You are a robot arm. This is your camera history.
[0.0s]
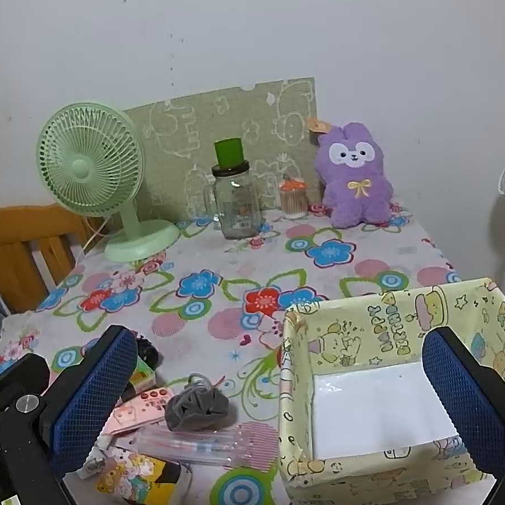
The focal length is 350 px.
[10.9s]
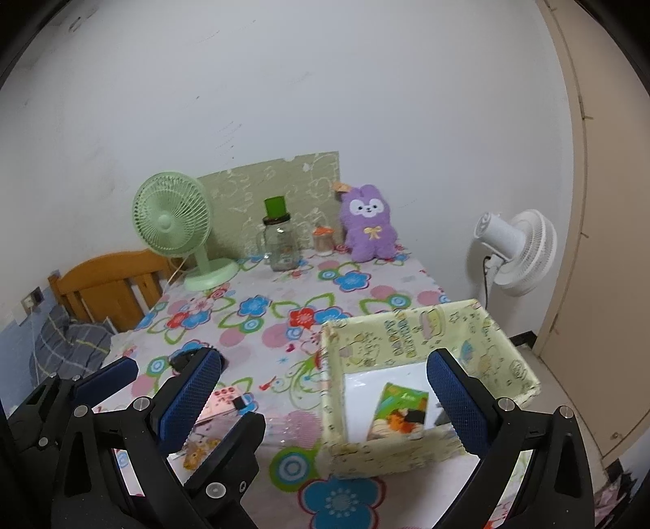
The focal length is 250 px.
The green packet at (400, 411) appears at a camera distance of 0.22m.
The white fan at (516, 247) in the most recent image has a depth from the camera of 0.57m.
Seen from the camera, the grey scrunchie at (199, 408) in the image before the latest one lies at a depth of 0.26m.
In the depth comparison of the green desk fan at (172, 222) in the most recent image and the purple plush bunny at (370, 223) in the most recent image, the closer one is the green desk fan.
